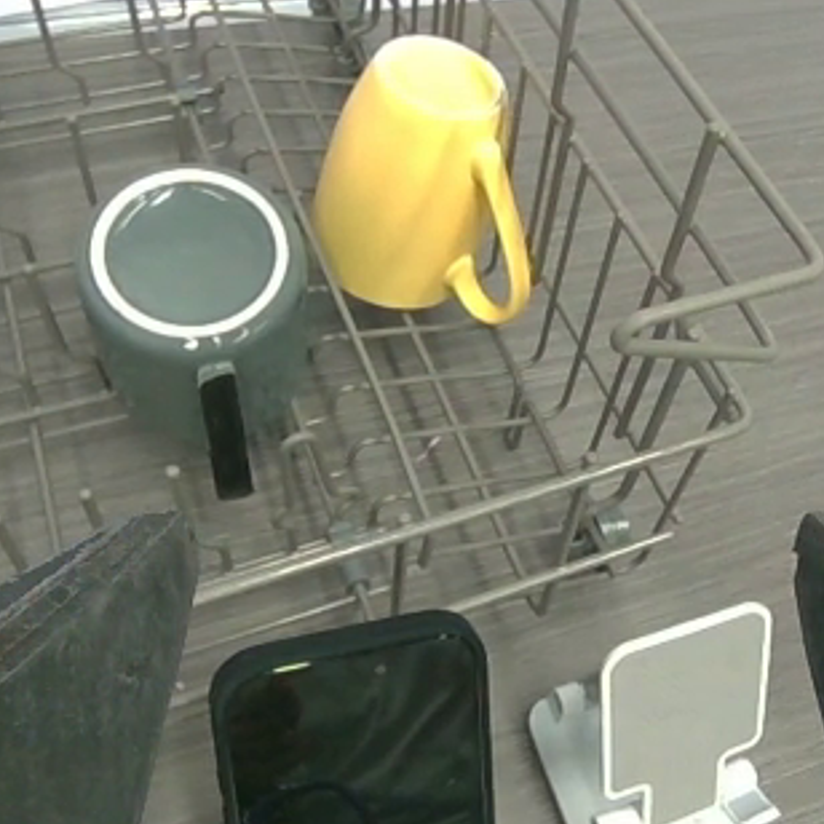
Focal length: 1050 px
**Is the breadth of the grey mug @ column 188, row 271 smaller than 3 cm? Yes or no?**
no

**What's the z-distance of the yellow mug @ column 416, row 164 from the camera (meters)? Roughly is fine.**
0.43

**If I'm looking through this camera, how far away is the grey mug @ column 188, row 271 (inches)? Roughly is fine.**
15

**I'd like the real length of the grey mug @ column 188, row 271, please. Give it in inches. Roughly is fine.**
4

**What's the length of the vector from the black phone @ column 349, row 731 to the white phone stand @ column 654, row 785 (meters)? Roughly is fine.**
0.14

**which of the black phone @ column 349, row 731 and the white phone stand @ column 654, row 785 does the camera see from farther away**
white phone stand

